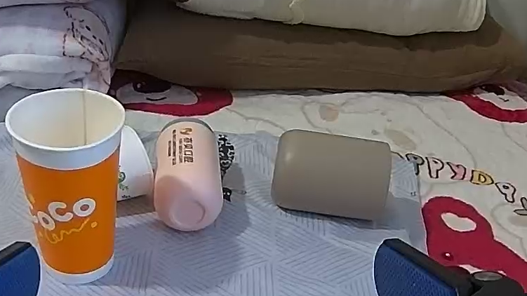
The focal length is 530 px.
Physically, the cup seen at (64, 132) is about 14 cm in length.
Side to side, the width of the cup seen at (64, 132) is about 7 cm.
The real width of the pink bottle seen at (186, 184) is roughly 6 cm.
